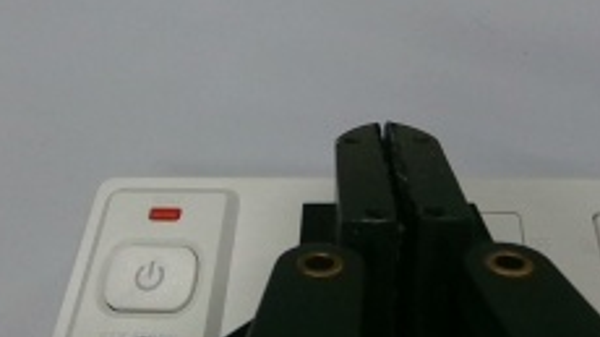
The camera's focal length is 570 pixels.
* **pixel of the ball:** Not in this picture.
* **power button (x, y):** (150, 278)
